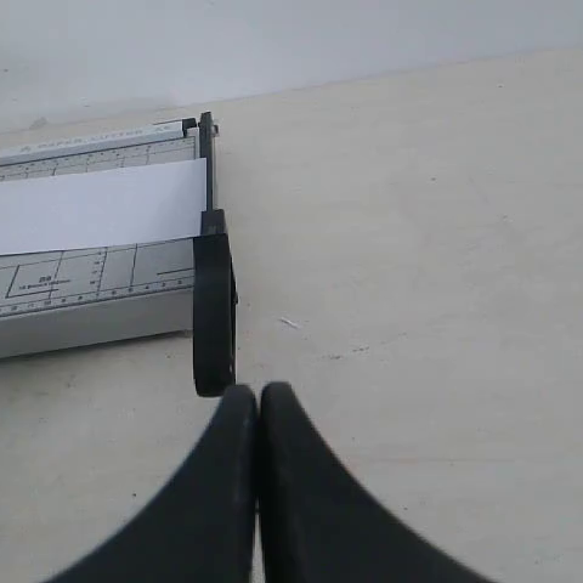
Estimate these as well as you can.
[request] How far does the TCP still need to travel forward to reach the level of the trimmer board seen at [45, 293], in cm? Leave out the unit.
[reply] 24.3
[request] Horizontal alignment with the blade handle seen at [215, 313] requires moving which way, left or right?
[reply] left
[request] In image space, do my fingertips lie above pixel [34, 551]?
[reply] yes
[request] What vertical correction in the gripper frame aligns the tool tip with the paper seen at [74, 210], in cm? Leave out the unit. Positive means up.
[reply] -4.6
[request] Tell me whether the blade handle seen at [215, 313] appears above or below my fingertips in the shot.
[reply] above
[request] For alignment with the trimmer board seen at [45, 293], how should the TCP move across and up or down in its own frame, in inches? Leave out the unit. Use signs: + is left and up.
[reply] (+5.1, -2.9)
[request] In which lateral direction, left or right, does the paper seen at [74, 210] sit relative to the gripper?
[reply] left
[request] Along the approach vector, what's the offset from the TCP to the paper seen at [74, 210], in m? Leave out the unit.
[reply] 0.332
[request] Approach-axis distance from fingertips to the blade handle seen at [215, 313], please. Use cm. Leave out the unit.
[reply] 16.2
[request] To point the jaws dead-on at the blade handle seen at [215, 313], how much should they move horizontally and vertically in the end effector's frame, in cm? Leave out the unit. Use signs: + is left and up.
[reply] (+1.9, -5.2)
